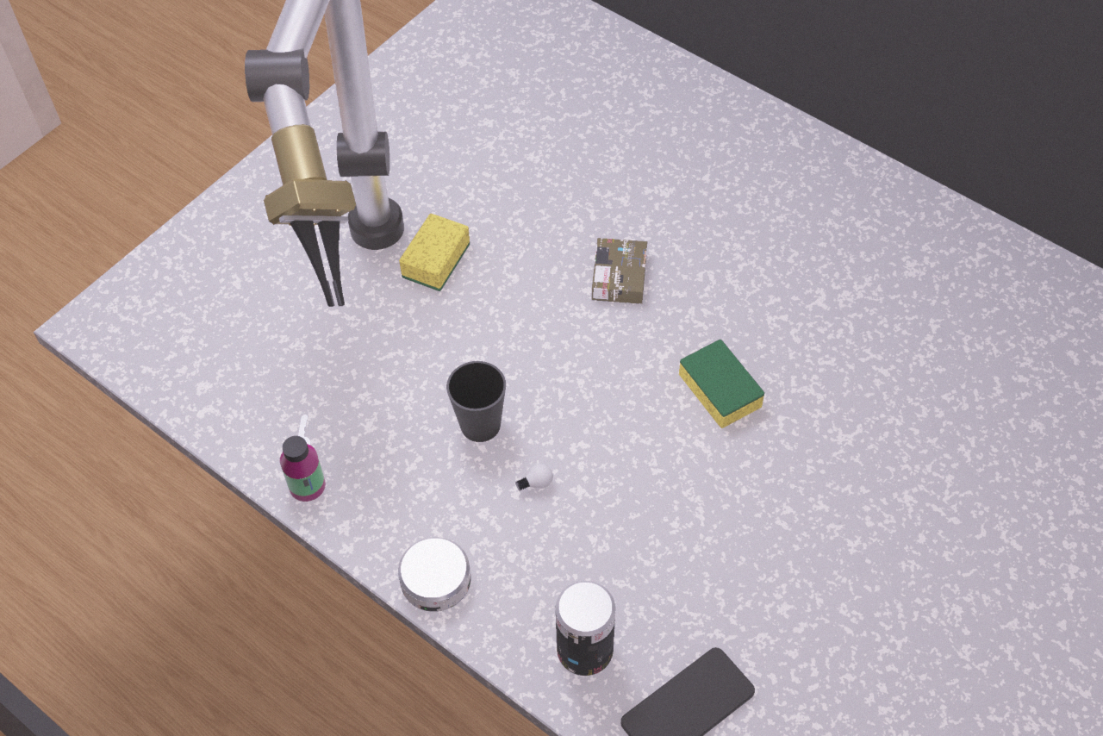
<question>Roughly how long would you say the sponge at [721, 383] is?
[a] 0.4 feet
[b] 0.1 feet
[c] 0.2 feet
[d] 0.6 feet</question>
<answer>a</answer>
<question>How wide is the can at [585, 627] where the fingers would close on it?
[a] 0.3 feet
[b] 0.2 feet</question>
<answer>b</answer>
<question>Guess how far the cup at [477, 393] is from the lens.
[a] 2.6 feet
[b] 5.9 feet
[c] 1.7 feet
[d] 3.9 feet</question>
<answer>b</answer>
